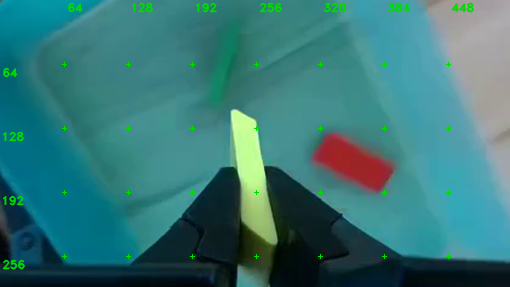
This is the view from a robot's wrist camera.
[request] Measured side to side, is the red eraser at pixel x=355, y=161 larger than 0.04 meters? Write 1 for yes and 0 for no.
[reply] 0
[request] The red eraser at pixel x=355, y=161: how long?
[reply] 0.049 meters
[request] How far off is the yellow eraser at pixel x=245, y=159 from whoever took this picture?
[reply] 0.103 meters
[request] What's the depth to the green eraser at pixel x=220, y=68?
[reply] 0.225 meters
